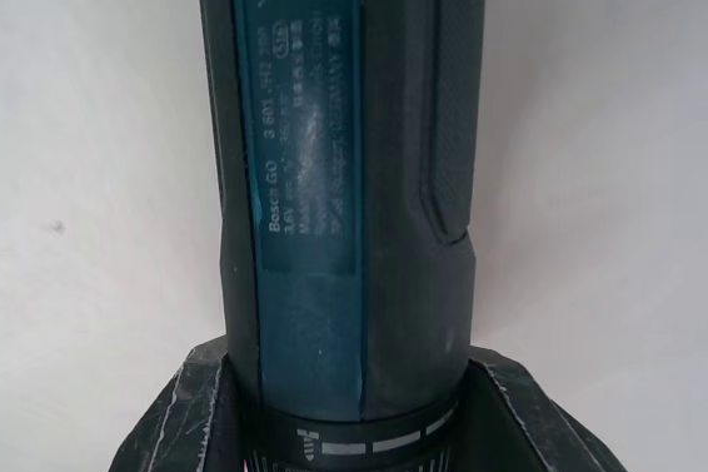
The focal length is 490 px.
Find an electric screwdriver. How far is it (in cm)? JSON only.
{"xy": [345, 98], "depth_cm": 5.6}
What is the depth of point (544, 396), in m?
0.072
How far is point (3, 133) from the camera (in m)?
0.084
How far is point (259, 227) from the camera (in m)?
0.064
